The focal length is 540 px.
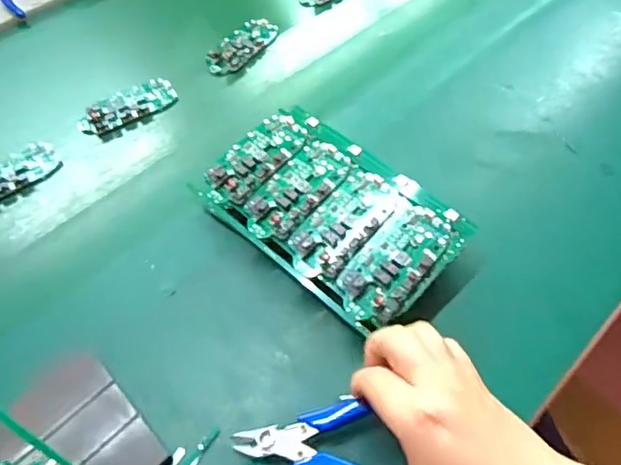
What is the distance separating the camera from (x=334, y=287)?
38.1 cm

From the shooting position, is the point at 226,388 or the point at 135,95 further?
the point at 135,95

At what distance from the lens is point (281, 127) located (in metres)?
0.454

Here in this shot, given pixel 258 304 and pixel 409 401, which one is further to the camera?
pixel 258 304

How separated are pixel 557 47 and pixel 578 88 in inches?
2.89

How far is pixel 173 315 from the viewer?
15.95 inches

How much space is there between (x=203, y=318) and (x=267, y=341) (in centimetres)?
5.0

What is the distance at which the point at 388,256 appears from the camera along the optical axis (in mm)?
388

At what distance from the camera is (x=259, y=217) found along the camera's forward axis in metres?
0.411

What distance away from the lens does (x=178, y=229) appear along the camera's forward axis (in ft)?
1.487

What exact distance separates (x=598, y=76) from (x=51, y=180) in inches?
21.02

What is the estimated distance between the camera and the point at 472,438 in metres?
0.278

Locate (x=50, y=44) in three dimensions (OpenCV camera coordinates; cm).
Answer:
(-31.9, -23.3, 65.1)

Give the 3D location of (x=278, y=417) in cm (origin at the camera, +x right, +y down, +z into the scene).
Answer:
(-2.1, 11.9, 36.9)

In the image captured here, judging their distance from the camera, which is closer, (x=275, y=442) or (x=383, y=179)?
(x=275, y=442)

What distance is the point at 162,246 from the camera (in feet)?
1.455

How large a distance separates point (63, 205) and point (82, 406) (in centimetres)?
19.3

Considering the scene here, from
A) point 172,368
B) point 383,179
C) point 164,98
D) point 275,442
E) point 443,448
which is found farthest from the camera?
point 164,98

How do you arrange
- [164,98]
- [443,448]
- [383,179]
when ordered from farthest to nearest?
[164,98], [383,179], [443,448]

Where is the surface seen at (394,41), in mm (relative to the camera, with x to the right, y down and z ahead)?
(95, -215, 586)

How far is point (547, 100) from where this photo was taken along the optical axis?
510 mm

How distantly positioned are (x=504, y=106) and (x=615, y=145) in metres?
0.104

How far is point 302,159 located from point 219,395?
0.186m
